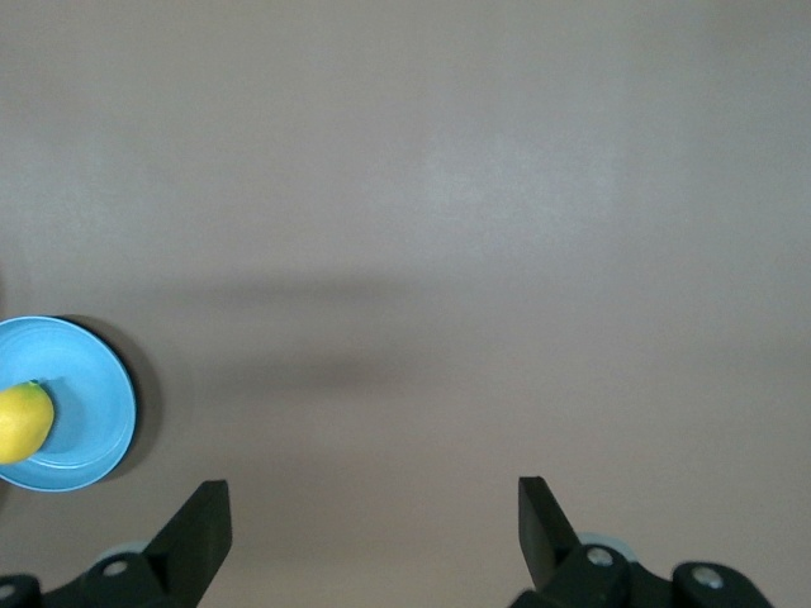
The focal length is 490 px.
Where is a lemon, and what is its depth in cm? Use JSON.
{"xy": [27, 408], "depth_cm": 49.6}
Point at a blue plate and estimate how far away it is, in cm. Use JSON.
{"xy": [48, 351], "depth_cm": 52.7}
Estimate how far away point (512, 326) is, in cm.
52.1
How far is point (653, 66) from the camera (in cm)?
48.1
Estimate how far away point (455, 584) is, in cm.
56.4
